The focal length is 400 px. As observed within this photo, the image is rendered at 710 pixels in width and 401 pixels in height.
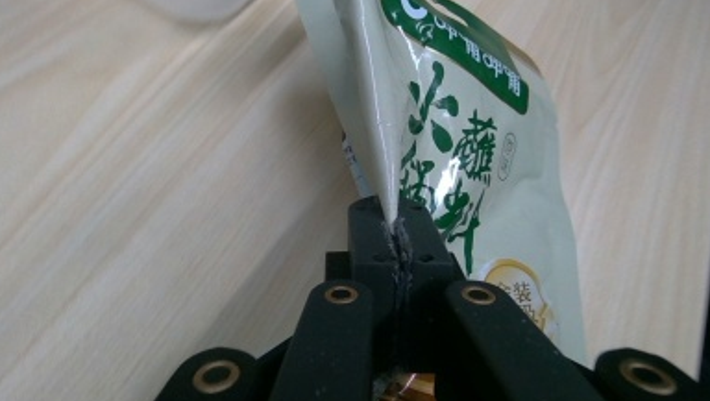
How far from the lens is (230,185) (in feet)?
0.459

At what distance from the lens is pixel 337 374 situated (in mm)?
53

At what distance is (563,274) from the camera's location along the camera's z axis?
14.4 centimetres

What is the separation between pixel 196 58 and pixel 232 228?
75 mm

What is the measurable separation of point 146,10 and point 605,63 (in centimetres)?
21.6

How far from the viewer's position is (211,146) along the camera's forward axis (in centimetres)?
14.5

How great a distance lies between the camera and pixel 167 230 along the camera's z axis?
130 mm

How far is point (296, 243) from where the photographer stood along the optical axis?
0.136 metres

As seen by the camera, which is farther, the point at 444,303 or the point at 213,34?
the point at 213,34

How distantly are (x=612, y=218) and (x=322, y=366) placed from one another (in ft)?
0.513

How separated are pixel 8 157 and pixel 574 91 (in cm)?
23.0

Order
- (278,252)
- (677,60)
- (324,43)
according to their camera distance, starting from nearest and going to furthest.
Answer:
1. (324,43)
2. (278,252)
3. (677,60)

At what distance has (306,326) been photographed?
6.3 centimetres

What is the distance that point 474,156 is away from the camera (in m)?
0.119

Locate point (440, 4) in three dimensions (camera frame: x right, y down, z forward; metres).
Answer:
(0.026, -0.060, 0.123)

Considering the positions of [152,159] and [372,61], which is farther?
[152,159]

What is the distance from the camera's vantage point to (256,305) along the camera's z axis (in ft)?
0.410

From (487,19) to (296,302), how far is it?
0.165 metres

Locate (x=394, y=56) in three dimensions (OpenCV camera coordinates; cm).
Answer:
(1.0, -3.6, 10.2)

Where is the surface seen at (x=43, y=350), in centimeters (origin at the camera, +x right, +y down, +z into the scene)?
(-8.8, 4.2, 11.1)

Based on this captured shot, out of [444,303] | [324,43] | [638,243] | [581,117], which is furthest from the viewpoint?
[581,117]

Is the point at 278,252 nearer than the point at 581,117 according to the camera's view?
Yes

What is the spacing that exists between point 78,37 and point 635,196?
0.236 metres
